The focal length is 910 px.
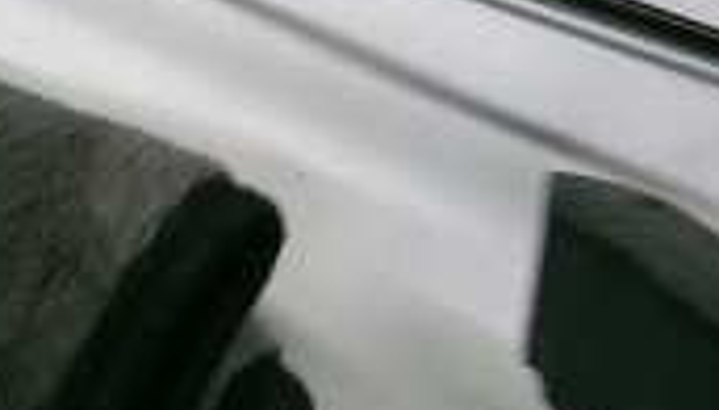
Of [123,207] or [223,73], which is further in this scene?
[223,73]

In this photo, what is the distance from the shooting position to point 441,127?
0.488ft

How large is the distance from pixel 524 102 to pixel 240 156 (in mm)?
45

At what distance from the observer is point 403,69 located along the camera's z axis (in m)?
0.15

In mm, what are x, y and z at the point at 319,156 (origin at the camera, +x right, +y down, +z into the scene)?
(-7, -8, 146)

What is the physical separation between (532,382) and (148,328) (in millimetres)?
55

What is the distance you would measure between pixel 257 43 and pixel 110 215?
59 mm

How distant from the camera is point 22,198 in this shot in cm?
11.4

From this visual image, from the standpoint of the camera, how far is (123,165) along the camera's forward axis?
0.368 feet

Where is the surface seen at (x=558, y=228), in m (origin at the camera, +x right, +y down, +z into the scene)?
(0.019, 0.002, 0.096)

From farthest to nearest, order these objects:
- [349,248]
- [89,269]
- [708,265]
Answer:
[349,248]
[89,269]
[708,265]

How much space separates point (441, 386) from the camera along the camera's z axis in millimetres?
128

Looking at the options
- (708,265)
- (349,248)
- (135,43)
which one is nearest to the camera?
(708,265)

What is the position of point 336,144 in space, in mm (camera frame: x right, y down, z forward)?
(-4, -10, 147)

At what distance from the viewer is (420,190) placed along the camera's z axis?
143 mm

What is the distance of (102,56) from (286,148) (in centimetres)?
3.9

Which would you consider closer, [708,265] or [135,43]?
[708,265]

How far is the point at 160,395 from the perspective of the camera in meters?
0.10

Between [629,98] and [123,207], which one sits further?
[629,98]

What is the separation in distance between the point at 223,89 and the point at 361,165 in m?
0.03

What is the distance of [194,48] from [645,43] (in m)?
0.07

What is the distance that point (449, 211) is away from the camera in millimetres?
141

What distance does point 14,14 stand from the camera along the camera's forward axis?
0.16 meters
